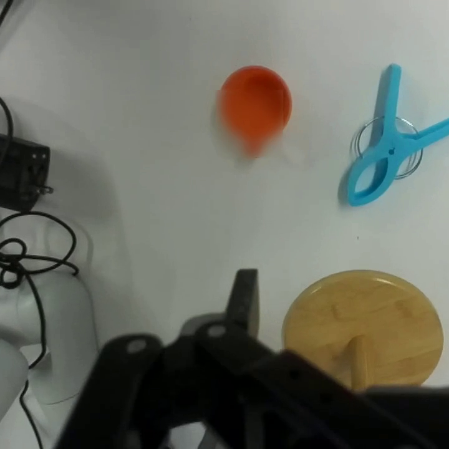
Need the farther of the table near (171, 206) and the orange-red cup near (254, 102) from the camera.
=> The table
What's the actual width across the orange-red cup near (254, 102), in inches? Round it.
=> 2 in
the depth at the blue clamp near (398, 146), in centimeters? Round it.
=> 38 cm
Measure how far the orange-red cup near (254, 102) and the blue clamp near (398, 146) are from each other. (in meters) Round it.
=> 0.12 m
